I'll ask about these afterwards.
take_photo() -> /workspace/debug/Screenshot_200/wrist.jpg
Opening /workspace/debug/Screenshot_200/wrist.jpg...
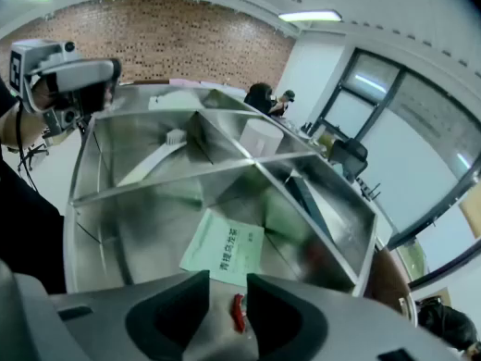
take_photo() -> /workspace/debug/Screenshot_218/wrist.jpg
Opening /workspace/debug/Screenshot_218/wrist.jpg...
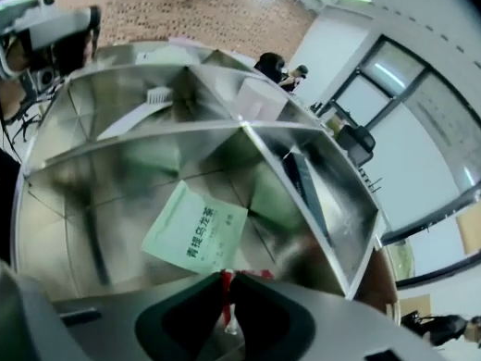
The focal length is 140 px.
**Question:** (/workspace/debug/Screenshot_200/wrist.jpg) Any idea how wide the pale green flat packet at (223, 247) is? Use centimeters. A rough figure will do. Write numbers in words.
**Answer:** nine centimetres

